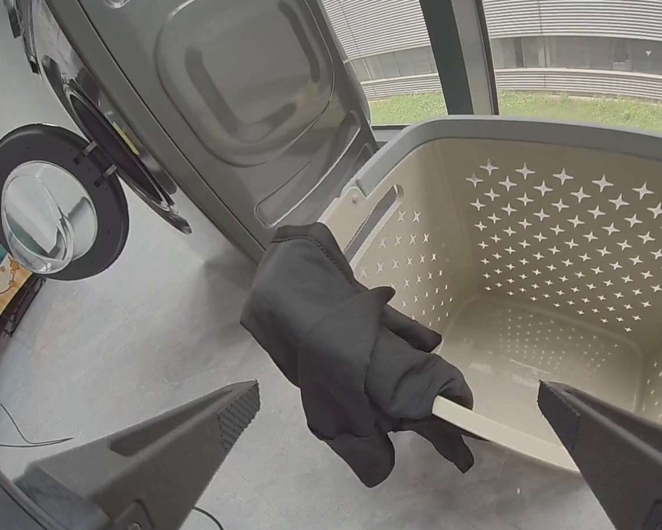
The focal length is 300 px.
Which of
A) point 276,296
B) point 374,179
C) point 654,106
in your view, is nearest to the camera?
point 276,296

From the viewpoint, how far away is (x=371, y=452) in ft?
0.811

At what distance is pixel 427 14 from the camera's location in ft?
1.469

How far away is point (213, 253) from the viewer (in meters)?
0.665

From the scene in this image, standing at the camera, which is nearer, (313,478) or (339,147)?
(313,478)

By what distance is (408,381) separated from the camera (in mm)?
171

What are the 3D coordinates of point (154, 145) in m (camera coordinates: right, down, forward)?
(-0.225, -0.140, 0.337)

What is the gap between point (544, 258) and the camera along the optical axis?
0.338 m

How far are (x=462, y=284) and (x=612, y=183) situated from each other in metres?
0.297

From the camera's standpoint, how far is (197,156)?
37.9cm

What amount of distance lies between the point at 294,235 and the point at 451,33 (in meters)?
0.537

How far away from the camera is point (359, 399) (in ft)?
0.587

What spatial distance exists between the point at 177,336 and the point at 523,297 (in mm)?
903

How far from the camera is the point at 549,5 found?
1.161 feet

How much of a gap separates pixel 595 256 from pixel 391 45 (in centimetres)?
71.9

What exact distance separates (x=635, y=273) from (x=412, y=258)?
0.282 metres

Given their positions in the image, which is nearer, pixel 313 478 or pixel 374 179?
pixel 374 179

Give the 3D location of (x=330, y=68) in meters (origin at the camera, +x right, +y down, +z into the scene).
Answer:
(-0.013, -0.360, 0.490)

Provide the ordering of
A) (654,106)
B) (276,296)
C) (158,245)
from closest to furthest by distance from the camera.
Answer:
(276,296) → (654,106) → (158,245)

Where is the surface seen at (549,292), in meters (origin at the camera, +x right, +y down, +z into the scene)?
(0.328, 0.050, 0.382)

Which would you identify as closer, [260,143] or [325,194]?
[260,143]

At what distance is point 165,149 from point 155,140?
0.017 m

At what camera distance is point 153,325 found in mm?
962
